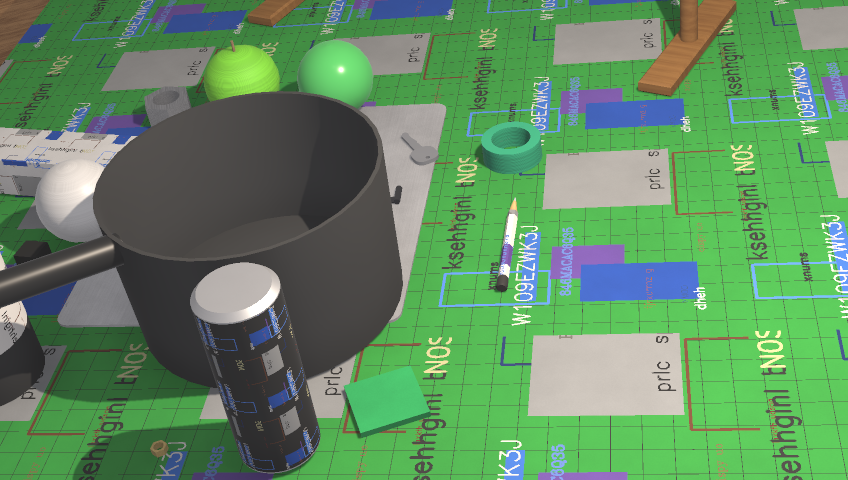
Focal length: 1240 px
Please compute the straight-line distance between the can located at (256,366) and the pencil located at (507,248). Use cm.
26.0 cm
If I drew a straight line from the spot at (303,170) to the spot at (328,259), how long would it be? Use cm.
17.8 cm
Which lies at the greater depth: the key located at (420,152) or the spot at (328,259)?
the key located at (420,152)
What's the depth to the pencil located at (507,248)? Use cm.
91.6 cm
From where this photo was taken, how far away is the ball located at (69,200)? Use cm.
96.0 cm
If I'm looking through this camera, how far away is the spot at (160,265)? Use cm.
78.3 cm
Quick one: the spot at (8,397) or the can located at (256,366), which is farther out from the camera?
the spot at (8,397)
